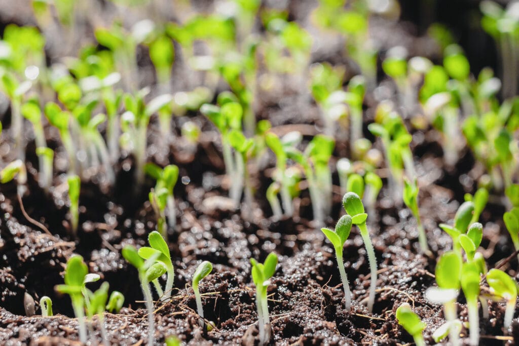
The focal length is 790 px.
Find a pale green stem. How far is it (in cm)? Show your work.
Position in the image: (371, 262)
Edge pixels: (365, 222), (372, 310)
Size in the image = sqrt((372 - 365)^2 + (310 - 222)^2) = 88 px
Actual size: about 2.7 cm
Depth = focal length * actual size / size in the image = 790 * 2.7 / 88 = 24.2 cm
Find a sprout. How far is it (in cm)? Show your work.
Position in the image: (360, 222)
Edge pixels: (350, 192), (372, 310)
Size in the image = sqrt((372 - 350)^2 + (310 - 192)^2) = 120 px
Actual size: about 3.6 cm
Depth = focal length * actual size / size in the image = 790 * 3.6 / 120 = 23.7 cm
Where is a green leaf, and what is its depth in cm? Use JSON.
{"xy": [449, 271], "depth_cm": 20.8}
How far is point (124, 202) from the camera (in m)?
0.286
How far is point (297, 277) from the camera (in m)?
0.251
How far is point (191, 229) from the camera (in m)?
0.275
